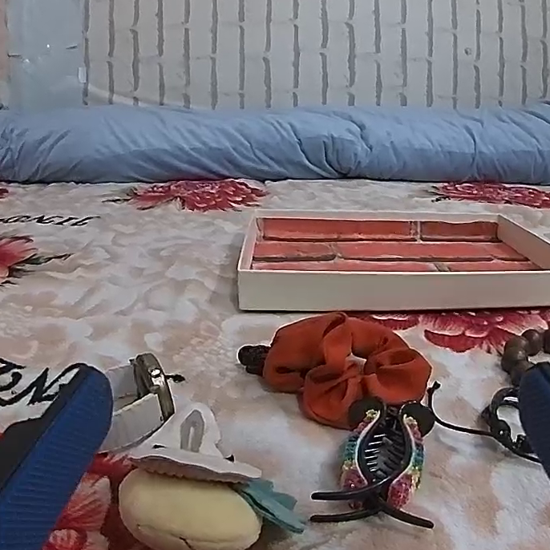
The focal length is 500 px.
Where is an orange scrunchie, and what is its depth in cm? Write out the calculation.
Pixel: (310, 363)
Edges: (271, 342), (415, 399)
Apparent size = √((415 - 271)² + (399 - 342)²) = 155 px
Physical size ≈ 8.9 cm
Depth = focal length × physical size / apparent size = 500 × 8.9 / 155 = 28.7 cm
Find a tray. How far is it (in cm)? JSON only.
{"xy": [319, 280], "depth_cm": 41.1}
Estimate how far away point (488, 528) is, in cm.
17.9
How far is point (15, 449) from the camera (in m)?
0.07
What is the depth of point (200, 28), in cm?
136.0
